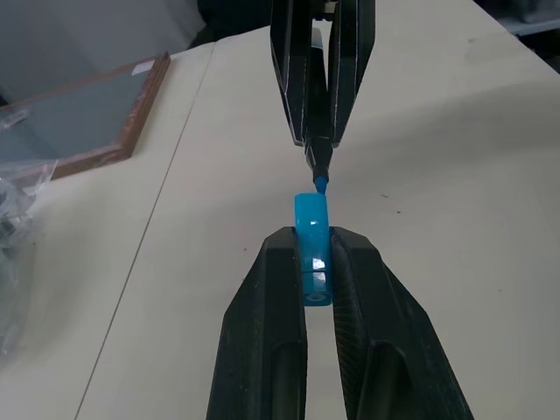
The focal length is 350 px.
What's the 3D distance the small bright blue cap at (313, 235) to the spot at (115, 352), in meters?
Somewhere around 0.199 m.
So how far away from us is the small bright blue cap at (313, 235) in this picture, in meters?
The depth is 0.096 m.
What's the z-distance of the spot at (129, 246) from the camera, in meters?
Looks like 0.296 m.
Is the spot at (350, 59) or the spot at (17, 283) the nearer one?
Pretty sure it's the spot at (350, 59).
depth check: the spot at (124, 245) vs the spot at (115, 352), which is farther
The more distant is the spot at (124, 245).
Range to the spot at (310, 213), in meters?
It's 0.098 m away.
Report the depth value at the spot at (112, 405). In meters, please.
That's 0.204 m.
Say how far the spot at (17, 283) is from the spot at (124, 245). In meters, please.
Looks like 0.092 m.
